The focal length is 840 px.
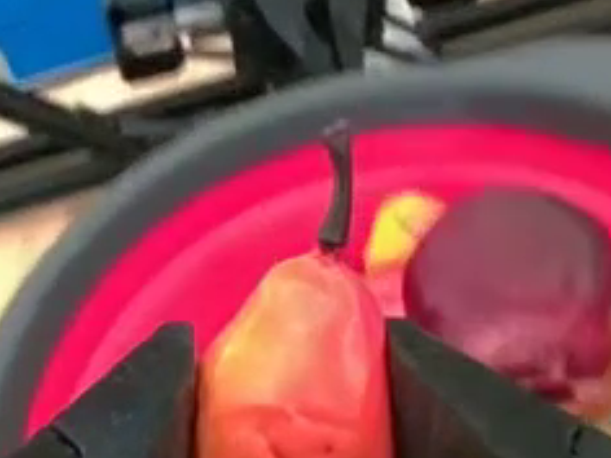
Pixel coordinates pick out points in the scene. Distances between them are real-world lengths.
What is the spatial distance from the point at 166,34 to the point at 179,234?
0.169 meters

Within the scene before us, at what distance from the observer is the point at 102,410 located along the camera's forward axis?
0.076 meters

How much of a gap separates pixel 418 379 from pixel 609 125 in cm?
16.0

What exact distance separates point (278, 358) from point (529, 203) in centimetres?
10.0

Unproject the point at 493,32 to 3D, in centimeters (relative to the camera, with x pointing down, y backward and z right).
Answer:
(-14.0, -61.0, 13.1)

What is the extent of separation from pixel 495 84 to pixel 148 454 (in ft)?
0.634

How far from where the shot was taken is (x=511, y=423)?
0.254 feet

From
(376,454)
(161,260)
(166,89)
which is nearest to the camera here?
(376,454)

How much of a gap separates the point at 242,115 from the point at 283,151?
1.7 centimetres

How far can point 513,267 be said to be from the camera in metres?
0.177

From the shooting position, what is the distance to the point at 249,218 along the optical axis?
0.835ft

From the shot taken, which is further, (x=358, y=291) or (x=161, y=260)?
(x=161, y=260)

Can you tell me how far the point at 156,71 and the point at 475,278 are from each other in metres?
0.261

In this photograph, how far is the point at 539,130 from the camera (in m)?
0.239

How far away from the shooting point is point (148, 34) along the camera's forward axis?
0.380 m

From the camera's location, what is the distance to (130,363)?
88mm

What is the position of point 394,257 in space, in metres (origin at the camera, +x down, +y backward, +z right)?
(0.008, -0.237, 0.024)

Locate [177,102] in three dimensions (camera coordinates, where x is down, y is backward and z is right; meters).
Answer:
(-0.095, -0.619, -0.097)

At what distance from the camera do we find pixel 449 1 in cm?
43.7

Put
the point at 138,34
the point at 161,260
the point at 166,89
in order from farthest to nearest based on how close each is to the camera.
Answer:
the point at 166,89 → the point at 138,34 → the point at 161,260

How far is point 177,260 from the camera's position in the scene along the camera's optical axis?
0.811ft

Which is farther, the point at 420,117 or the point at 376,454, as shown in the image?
the point at 420,117

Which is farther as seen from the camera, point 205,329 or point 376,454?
point 205,329
